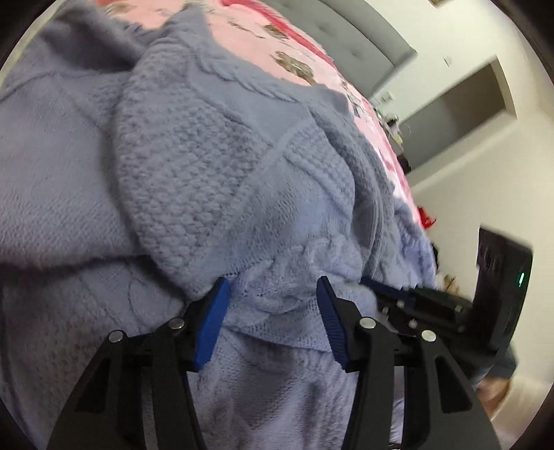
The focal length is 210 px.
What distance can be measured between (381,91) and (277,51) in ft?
4.59

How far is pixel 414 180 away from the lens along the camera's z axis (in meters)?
2.21

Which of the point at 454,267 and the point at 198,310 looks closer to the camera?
the point at 198,310

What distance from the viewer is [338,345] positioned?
0.08m

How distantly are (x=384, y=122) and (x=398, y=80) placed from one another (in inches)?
19.52

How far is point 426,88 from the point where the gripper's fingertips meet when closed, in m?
2.18

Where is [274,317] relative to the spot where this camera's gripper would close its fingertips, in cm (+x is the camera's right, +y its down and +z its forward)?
(0.0, 1.7, -0.8)

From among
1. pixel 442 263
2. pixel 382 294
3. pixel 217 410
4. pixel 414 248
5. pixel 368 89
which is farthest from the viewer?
pixel 442 263

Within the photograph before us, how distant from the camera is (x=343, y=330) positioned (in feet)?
0.26

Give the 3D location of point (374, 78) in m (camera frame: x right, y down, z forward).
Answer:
(0.749, -1.151, 1.144)

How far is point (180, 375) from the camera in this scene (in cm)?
4.8

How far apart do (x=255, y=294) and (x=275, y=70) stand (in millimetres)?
495

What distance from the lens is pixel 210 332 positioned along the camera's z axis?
0.251 ft

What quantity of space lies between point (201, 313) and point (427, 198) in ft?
8.96

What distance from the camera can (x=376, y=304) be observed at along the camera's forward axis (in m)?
0.16

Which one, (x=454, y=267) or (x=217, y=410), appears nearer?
(x=217, y=410)

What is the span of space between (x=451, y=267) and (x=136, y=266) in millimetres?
2257

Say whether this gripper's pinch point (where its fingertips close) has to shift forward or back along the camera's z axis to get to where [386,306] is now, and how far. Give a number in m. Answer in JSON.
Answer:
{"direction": "forward", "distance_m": 0.031}

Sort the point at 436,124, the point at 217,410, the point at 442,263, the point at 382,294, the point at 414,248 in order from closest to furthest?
the point at 217,410 < the point at 382,294 < the point at 414,248 < the point at 442,263 < the point at 436,124

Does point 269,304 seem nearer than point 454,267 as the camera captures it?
Yes

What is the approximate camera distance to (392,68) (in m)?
1.06

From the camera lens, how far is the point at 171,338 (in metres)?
0.06

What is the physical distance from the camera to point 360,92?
1247 mm

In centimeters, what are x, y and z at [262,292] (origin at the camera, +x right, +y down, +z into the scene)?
(-0.7, 3.4, 11.7)

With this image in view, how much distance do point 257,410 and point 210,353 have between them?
0.213ft

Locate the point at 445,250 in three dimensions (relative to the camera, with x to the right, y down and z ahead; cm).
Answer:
(171.0, 17.4, 160.7)

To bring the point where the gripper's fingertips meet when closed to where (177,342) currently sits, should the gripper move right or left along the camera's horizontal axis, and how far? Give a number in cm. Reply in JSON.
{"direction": "left", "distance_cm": 3.5}
